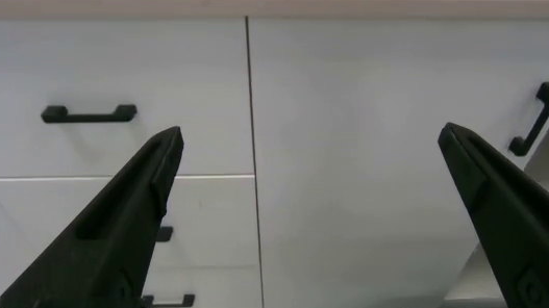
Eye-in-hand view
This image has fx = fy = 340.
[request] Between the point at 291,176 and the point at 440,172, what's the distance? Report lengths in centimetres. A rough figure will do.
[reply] 21 cm
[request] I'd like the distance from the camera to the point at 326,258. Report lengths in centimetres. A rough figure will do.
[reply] 59 cm
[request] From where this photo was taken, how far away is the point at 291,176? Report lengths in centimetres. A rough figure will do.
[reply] 47 cm
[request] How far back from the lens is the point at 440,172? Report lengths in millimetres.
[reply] 469 mm
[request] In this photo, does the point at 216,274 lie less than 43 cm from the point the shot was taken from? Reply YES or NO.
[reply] NO
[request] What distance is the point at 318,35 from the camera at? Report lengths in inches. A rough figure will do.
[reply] 14 in
